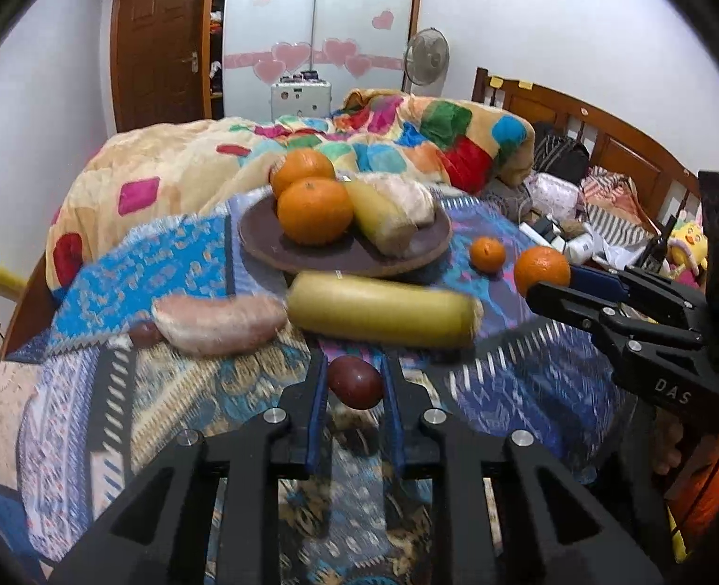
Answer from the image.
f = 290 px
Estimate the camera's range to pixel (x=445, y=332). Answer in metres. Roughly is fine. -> About 0.16 metres.
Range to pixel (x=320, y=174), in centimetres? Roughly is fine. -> About 26 centimetres.
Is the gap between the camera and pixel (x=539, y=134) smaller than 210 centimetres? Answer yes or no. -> Yes.
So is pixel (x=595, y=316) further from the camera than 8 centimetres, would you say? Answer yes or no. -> Yes.
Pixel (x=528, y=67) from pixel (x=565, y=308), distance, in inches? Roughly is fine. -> About 65 inches.
